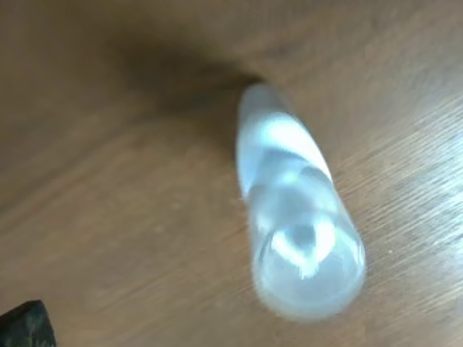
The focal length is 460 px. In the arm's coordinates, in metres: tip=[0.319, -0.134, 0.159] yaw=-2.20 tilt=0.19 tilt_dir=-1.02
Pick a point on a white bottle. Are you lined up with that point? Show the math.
White bottle: at (308, 253)
Spot straight below the gripper: (263, 262)
Gap right in the image ≈ 0.012 m
Gap up in the image ≈ 0.002 m
Image right, in the arm's axes = (cos(yaw), sin(yaw)) = (cos(-2.20), sin(-2.20)) = (-0.589, -0.808)
Image up, in the arm's axes = (-sin(yaw), cos(yaw)) = (0.808, -0.589)
Move = gap right × image right + gap up × image up = 0.012 × (-0.589, -0.808) + 0.002 × (0.808, -0.589) = (-0.005, -0.011) m
Goal = tip + move = (0.319, -0.134) + (-0.005, -0.011) = (0.314, -0.145) m
Distance to move = √((-0.005)² + (-0.011)²) = 0.012 m
Lined up (within 0.02 m)? 0.012 < 0.02, so yes
